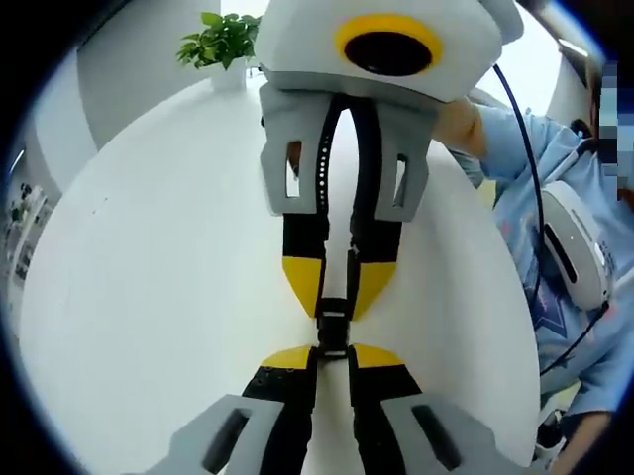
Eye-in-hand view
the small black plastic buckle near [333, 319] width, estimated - 19 millimeters
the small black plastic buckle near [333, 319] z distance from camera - 131 millimeters
